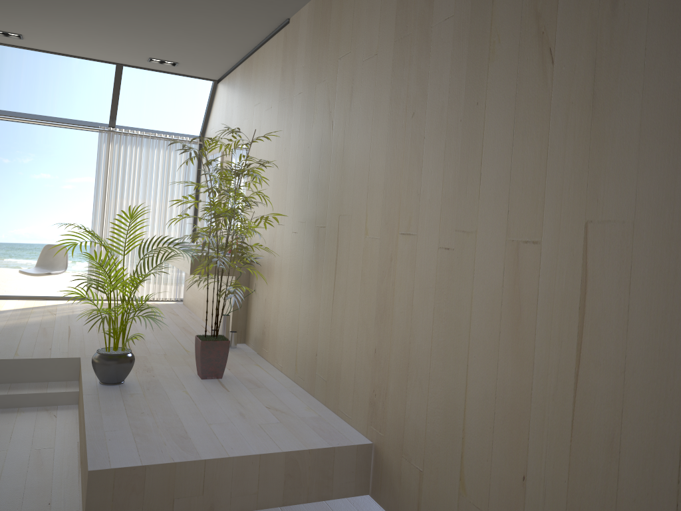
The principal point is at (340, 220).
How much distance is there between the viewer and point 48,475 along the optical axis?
9.77 ft

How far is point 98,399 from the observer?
341 centimetres

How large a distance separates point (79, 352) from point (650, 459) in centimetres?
405

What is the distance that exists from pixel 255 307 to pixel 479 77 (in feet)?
10.6

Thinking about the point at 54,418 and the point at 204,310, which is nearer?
the point at 54,418

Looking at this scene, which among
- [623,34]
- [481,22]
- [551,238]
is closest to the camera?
[623,34]

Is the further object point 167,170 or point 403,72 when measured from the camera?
point 167,170

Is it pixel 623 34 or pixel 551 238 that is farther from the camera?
pixel 551 238

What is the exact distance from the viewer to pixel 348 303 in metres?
3.41

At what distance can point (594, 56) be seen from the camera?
1907mm

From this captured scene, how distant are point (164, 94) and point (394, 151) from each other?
15.4 metres

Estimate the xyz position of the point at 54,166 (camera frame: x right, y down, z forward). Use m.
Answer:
(-7.85, -1.49, 16.18)

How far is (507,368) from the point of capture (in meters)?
2.17

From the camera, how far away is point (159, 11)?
4825 mm

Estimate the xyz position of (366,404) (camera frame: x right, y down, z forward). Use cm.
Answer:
(14, 98, 313)

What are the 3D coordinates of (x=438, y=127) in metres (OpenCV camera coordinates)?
(0.45, -0.42, 2.70)

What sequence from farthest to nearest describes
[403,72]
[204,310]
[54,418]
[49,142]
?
1. [49,142]
2. [204,310]
3. [54,418]
4. [403,72]

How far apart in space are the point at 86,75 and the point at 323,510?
16.3 m

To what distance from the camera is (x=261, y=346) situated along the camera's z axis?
484 cm

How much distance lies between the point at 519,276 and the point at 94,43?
5.25 meters

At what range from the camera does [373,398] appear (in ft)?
10.1

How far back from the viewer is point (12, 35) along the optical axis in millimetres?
5860

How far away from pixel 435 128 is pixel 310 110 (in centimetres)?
166
